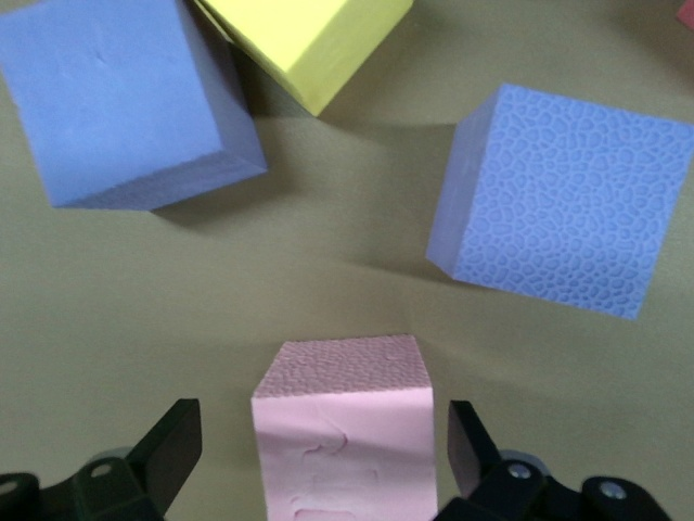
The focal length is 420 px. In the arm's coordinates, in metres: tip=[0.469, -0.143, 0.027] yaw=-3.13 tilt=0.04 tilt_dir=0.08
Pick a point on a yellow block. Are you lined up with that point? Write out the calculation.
Yellow block: pixel (309, 43)
Where the gripper would land: (324, 424)
Gap right in the image ≈ 0.002 m
Gap up in the image ≈ 0.131 m
Image right, in the arm's axes = (cos(yaw), sin(yaw)) = (cos(-3.13), sin(-3.13)) = (-1.000, -0.012)
Image up, in the arm's axes = (-sin(yaw), cos(yaw)) = (0.012, -1.000)
Move = gap right * image right + gap up * image up = 0.002 * (-1.000, -0.012) + 0.131 * (0.012, -1.000) = (0.000, -0.131) m
New position = tip + move = (0.469, -0.143) + (0.000, -0.131) = (0.469, -0.274) m
Length of the move = sqrt(0.000^2 + (-0.131)^2) = 0.131 m
Lined up (within 0.02 m)? 0.131 >= 0.02, so no
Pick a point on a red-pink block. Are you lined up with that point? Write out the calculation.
Red-pink block: pixel (343, 407)
Where the gripper would land: (324, 424)
Gap right in the image ≈ 0.009 m
Gap up in the image ≈ 0.018 m
Image right, in the arm's axes = (cos(yaw), sin(yaw)) = (cos(-3.13), sin(-3.13)) = (-1.000, -0.012)
Image up, in the arm's axes = (-sin(yaw), cos(yaw)) = (0.012, -1.000)
Move = gap right * image right + gap up * image up = 0.009 * (-1.000, -0.012) + 0.018 * (0.012, -1.000) = (-0.009, -0.018) m
New position = tip + move = (0.469, -0.143) + (-0.009, -0.018) = (0.460, -0.161) m
Length of the move = sqrt((-0.009)^2 + (-0.018)^2) = 0.02012 m
Lined up (within 0.02 m)? 0.02012 >= 0.02, so no
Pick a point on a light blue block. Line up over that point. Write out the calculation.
Light blue block: pixel (562, 185)
Where the gripper would land: (324, 424)
Gap right in the image ≈ 0.077 m
Gap up in the image ≈ 0.088 m
Image right, in the arm's axes = (cos(yaw), sin(yaw)) = (cos(-3.13), sin(-3.13)) = (-1.000, -0.012)
Image up, in the arm's axes = (-sin(yaw), cos(yaw)) = (0.012, -1.000)
Move = gap right * image right + gap up * image up = 0.077 * (-1.000, -0.012) + 0.088 * (0.012, -1.000) = (-0.076, -0.089) m
New position = tip + move = (0.469, -0.143) + (-0.076, -0.089) = (0.393, -0.232) m
Length of the move = sqrt((-0.076)^2 + (-0.089)^2) = 0.117 m
Lined up already (within 0.02 m)? 0.117 >= 0.02, so no
